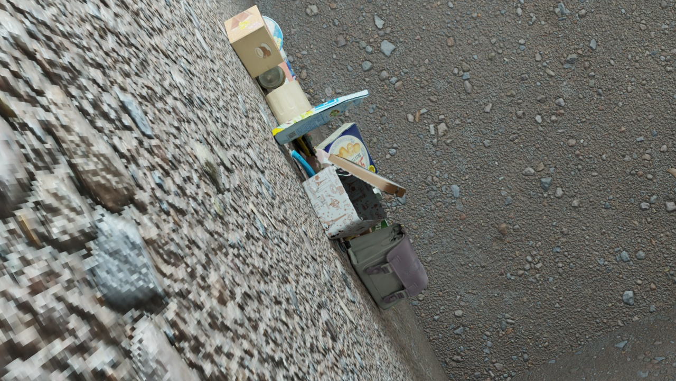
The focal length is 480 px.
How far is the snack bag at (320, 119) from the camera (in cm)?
91.4
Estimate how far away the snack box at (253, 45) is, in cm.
99.2
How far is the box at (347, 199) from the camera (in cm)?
97.8
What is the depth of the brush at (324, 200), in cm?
105.9
